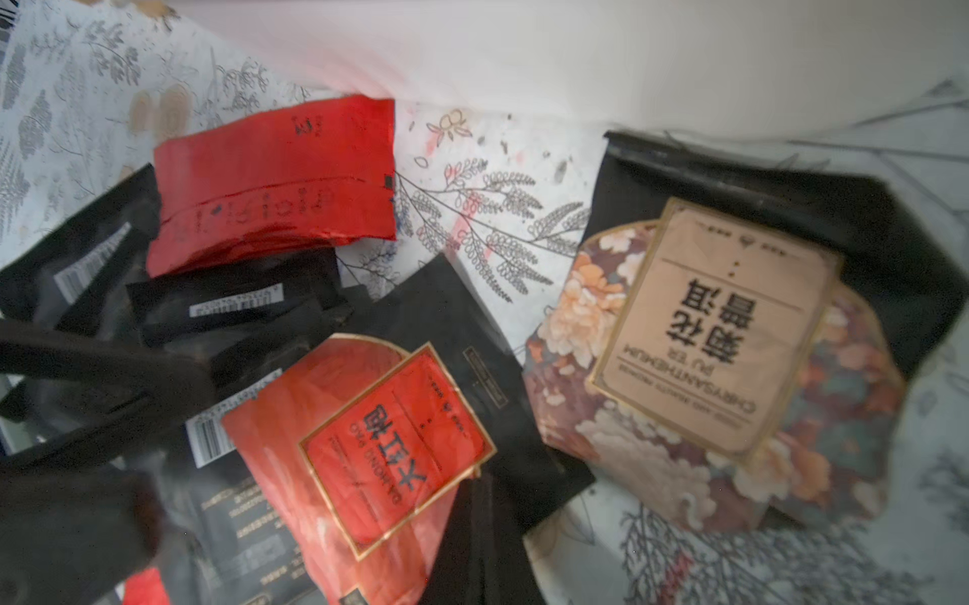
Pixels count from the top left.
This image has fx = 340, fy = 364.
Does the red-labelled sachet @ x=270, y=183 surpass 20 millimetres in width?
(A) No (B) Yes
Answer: B
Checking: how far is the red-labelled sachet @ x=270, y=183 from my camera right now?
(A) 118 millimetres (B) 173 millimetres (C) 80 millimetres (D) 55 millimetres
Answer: A
